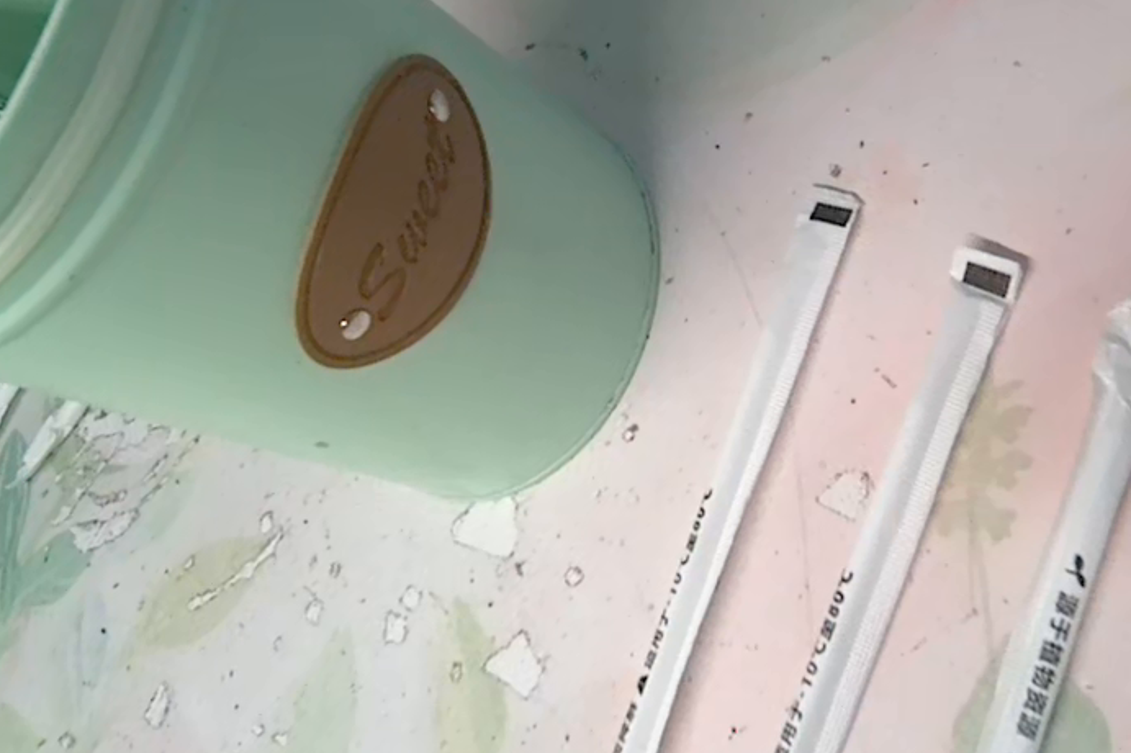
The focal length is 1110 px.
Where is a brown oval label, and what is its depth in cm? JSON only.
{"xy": [400, 234], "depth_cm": 21.0}
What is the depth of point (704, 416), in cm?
27.0
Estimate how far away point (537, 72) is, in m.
0.333
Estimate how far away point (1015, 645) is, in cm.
22.1
